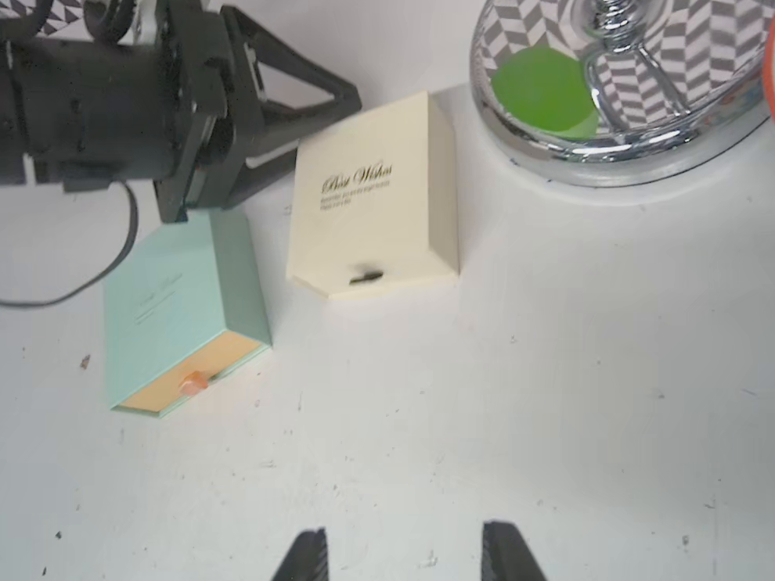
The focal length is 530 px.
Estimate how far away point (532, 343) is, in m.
0.212
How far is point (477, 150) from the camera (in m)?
0.262
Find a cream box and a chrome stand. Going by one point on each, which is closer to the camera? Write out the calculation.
Cream box: at (374, 201), depth ≈ 25.6 cm
Chrome stand: at (672, 111), depth ≈ 20.5 cm
Depths: 20.5 < 25.6
Closer to the camera: chrome stand
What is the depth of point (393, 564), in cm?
21.0
